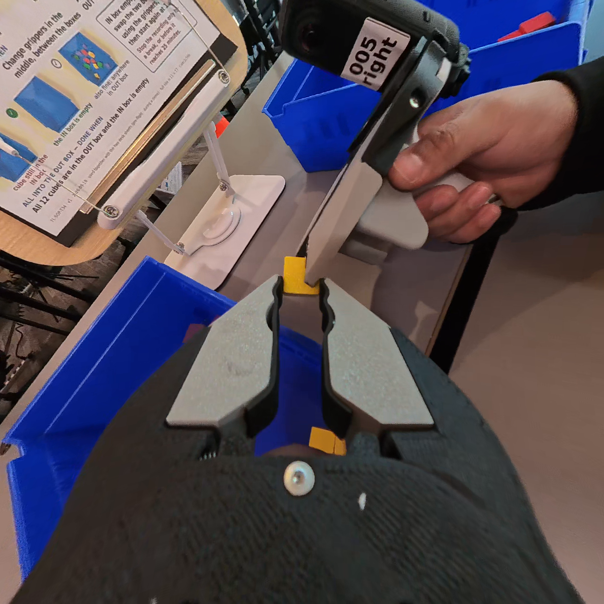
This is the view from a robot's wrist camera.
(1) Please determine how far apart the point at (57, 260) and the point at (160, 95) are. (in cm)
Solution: 19.4
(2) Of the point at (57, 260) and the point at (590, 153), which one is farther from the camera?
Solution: point at (57, 260)
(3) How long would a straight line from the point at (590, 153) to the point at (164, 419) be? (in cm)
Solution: 24.9
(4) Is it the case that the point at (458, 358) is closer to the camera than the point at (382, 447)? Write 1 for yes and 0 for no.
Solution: 0
